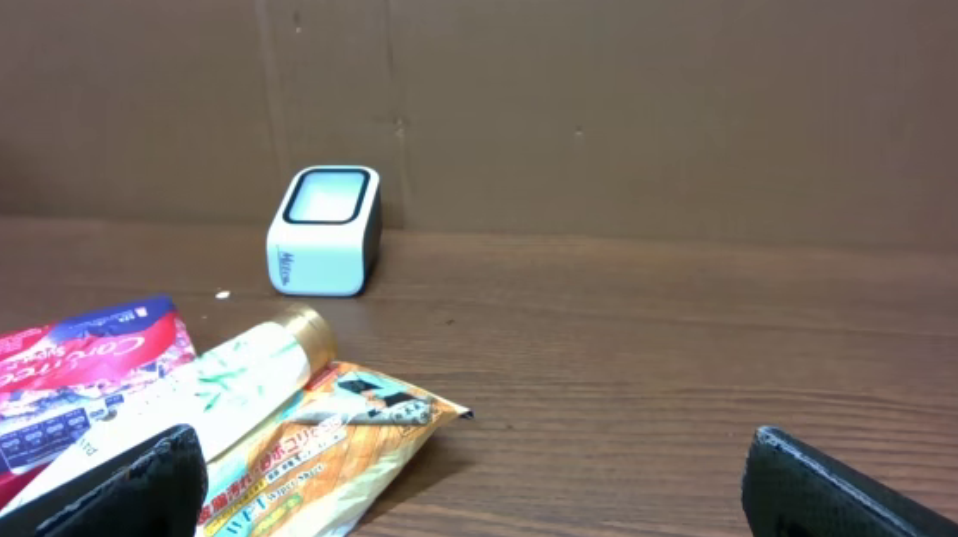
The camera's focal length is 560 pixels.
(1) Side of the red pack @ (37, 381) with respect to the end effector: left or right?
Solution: left
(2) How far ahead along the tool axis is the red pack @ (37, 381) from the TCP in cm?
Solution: 18.3 centimeters
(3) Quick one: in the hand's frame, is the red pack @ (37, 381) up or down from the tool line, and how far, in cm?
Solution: down: 12.7 centimeters
